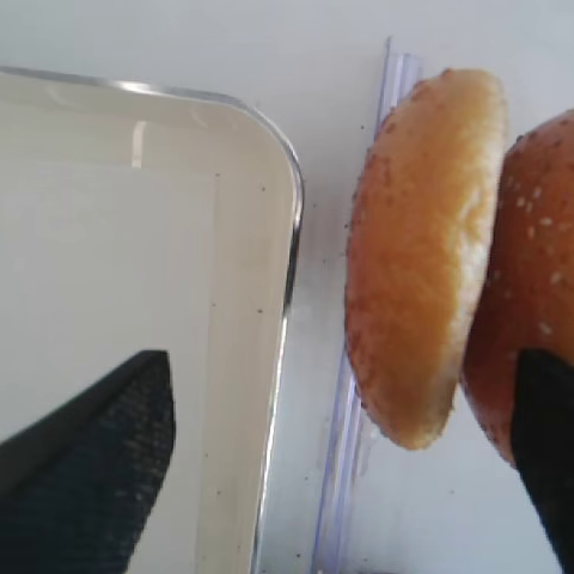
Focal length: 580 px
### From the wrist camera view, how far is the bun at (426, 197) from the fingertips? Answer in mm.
Estimated at 44 millimetres.

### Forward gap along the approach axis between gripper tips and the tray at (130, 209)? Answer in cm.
Roughly 9.1 centimetres.

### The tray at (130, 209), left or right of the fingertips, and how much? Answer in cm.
Close to 7.3 centimetres to the left.

